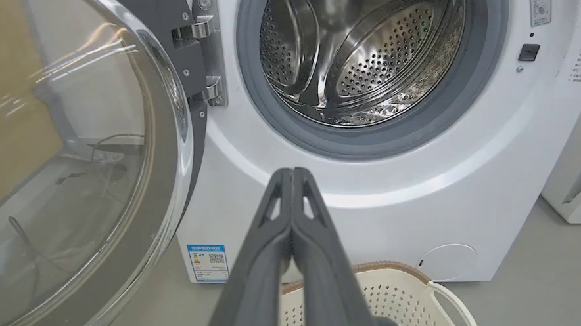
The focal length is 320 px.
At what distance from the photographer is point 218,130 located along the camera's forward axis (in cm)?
46.6

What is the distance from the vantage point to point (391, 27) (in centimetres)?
65.0

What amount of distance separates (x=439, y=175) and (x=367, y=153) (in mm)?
124

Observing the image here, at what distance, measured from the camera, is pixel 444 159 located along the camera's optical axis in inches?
19.12

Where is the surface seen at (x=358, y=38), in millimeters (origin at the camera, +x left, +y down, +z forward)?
(-150, -279, 705)

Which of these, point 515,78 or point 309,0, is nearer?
point 515,78

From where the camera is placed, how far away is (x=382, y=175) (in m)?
0.505

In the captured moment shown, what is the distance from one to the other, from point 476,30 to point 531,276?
0.573 m

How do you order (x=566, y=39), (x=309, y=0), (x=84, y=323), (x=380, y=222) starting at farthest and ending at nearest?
(x=309, y=0) → (x=380, y=222) → (x=566, y=39) → (x=84, y=323)

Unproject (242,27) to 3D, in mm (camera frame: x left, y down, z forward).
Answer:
(60, -165, 386)

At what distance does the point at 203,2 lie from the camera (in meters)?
0.372

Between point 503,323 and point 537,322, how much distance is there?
0.069 m

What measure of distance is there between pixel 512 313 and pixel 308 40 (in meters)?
0.716

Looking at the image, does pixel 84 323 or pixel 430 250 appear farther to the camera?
pixel 430 250

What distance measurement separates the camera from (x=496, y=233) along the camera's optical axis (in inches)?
21.55

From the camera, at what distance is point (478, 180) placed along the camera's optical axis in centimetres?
48.4

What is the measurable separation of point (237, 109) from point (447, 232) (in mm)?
412

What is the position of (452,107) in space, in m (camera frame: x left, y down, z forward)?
(-0.227, -0.078, 0.441)

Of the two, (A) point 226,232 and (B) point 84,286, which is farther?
(A) point 226,232

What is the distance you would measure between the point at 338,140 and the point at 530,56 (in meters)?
0.275

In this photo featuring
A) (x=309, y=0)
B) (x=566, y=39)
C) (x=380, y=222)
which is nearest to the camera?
(x=566, y=39)

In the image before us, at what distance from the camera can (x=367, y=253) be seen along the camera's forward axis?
580 mm

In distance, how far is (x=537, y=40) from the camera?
383 mm
